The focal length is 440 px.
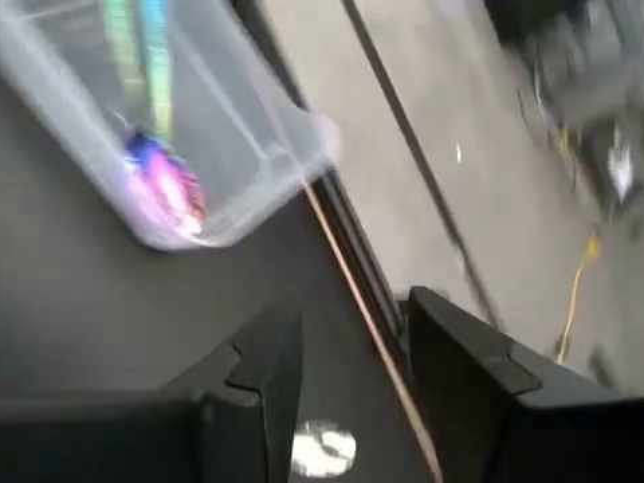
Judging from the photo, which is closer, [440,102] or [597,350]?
[440,102]

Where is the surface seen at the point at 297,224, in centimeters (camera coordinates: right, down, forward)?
(-2.1, -1.4, 37.4)

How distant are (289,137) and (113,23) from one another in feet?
0.474

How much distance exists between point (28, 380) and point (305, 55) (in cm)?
150.7

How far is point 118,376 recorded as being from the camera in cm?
27.3

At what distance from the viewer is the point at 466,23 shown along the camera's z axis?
225.1 cm

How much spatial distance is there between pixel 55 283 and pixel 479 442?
267mm

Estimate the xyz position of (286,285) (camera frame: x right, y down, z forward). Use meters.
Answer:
(-0.029, 0.036, 0.356)

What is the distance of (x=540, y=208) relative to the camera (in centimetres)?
232.5

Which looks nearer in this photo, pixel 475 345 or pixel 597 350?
pixel 475 345

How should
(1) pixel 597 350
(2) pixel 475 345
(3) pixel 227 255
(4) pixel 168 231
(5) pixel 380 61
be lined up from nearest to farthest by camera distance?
(2) pixel 475 345 → (4) pixel 168 231 → (3) pixel 227 255 → (5) pixel 380 61 → (1) pixel 597 350

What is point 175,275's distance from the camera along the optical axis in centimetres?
30.6

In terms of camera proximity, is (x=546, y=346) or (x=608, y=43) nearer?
(x=546, y=346)

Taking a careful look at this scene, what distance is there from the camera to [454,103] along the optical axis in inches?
80.76

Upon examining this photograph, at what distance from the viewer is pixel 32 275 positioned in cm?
25.6

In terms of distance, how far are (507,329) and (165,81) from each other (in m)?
1.968

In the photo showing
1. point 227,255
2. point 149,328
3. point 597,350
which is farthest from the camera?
point 597,350

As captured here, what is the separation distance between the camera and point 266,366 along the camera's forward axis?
6.5cm

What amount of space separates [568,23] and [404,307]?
8.863ft

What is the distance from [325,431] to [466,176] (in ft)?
5.992

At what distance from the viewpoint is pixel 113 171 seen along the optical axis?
252mm

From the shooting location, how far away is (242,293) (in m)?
0.333

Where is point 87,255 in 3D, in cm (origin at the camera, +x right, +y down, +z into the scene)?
(-15.0, 0.9, 27.6)
